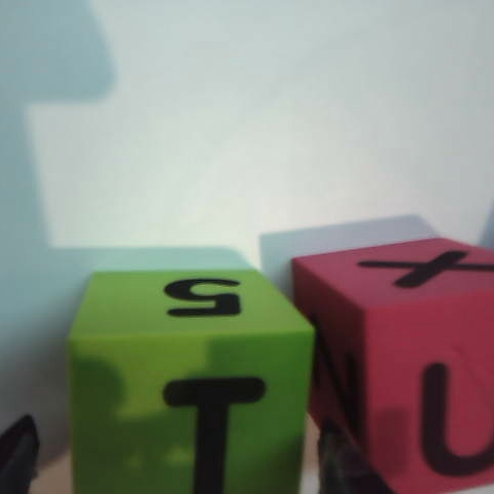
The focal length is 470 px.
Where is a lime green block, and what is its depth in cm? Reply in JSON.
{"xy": [190, 360], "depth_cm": 9.3}
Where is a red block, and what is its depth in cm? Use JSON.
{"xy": [429, 362], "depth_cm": 10.3}
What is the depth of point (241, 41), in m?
0.128
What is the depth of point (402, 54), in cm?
13.6
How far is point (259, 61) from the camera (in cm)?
13.0
